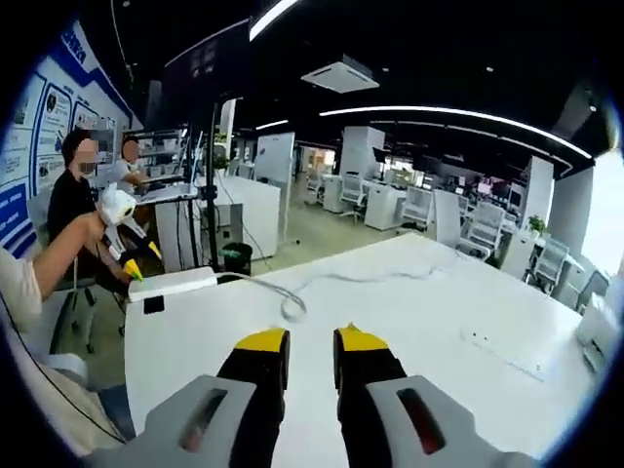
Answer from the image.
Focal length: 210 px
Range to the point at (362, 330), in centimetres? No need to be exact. About 35 centimetres.
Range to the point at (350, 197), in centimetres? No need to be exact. About 387 centimetres.
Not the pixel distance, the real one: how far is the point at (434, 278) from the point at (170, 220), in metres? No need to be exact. About 1.88 metres.
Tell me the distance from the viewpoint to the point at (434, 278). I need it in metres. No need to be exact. About 0.55 metres.
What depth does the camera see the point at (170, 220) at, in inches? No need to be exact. About 58 inches.
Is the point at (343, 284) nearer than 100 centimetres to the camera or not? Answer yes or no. Yes.
